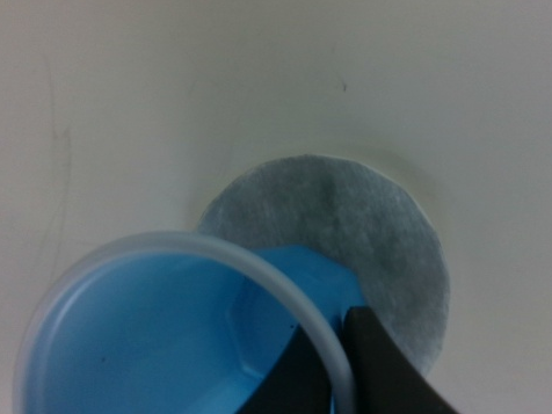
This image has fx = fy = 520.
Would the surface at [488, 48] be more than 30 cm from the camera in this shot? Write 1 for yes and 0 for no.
0
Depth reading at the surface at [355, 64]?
About 16.2 cm
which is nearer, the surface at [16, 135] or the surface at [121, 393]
The surface at [121, 393]
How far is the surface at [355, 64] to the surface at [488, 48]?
About 3.9 cm
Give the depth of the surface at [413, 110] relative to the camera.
About 15.9 cm
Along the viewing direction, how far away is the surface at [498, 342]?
About 15.8 cm
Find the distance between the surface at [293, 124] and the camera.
About 16.6 cm
